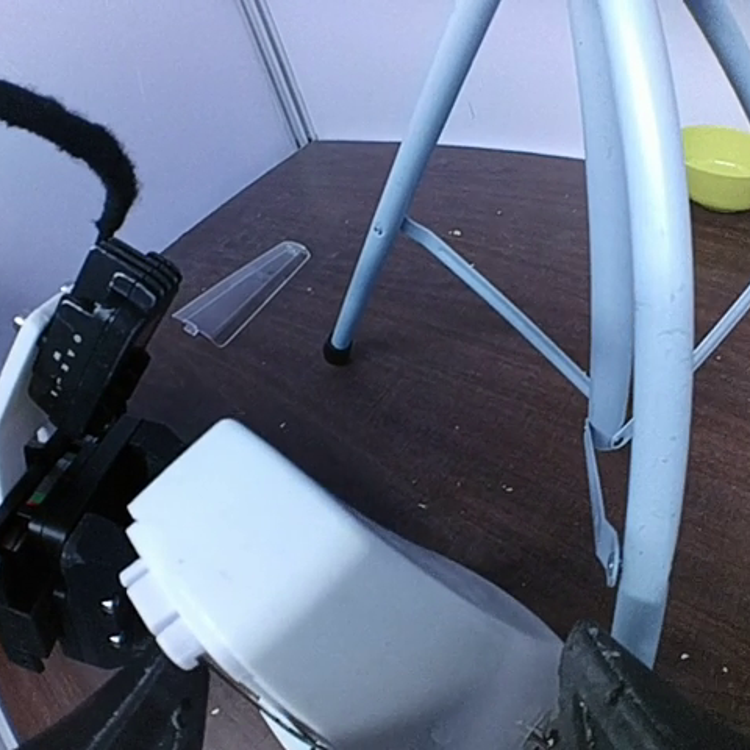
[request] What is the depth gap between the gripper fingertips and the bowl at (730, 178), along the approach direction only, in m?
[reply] 0.316
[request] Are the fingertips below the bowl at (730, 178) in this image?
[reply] yes
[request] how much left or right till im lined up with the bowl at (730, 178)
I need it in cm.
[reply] 28.9 to the right
